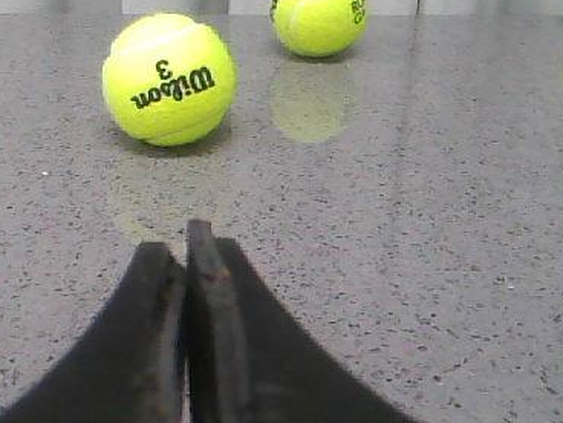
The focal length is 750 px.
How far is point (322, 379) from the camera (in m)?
0.08
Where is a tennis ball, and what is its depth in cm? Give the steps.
Position in the image: (170, 69)
Opposite edges: (143, 140), (193, 19)
Span in pixels = √((193 − 143)² + (140 − 19)²) = 131 px
Real span ≈ 6.8 cm
Depth = focal length × real span ÷ span in pixels = 750 × 6.8 ÷ 131 = 38.9 cm
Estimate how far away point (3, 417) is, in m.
0.07
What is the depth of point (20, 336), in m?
0.26
